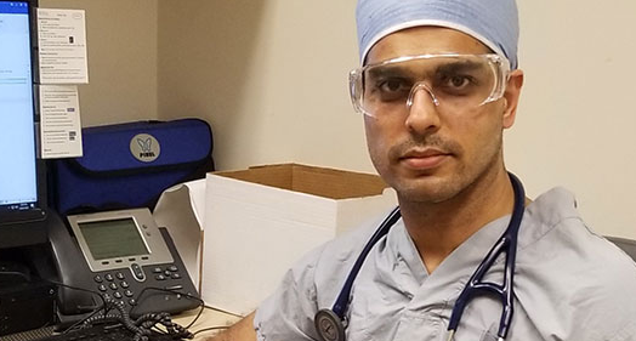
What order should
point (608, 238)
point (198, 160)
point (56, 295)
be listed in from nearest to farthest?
point (608, 238), point (56, 295), point (198, 160)

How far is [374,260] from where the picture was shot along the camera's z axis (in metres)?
1.28

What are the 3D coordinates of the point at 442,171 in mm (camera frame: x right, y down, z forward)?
(153, 1, 1126)

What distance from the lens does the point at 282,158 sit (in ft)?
6.57

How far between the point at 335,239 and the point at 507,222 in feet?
1.02

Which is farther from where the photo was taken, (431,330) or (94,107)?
(94,107)

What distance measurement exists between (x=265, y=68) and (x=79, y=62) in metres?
0.45

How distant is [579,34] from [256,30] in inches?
30.8

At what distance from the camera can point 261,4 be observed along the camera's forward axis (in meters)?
2.01

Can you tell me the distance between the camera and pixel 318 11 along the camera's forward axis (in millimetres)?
1882

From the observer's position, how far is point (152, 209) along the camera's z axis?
1.95 metres

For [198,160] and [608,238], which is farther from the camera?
[198,160]

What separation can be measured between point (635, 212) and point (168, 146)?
1003 millimetres

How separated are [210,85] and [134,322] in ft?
2.40

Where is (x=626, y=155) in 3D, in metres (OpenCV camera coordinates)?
(0.49, -0.02, 1.44)

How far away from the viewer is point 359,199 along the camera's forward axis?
1.58m

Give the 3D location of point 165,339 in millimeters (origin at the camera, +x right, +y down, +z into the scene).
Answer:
(-255, 283, 1534)

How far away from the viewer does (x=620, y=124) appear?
4.74 feet

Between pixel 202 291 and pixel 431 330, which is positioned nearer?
pixel 431 330

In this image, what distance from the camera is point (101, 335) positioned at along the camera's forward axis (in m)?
1.52

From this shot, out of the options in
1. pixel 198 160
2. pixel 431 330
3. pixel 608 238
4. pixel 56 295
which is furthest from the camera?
pixel 198 160

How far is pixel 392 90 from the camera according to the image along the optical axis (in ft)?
3.83

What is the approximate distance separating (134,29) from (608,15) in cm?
116
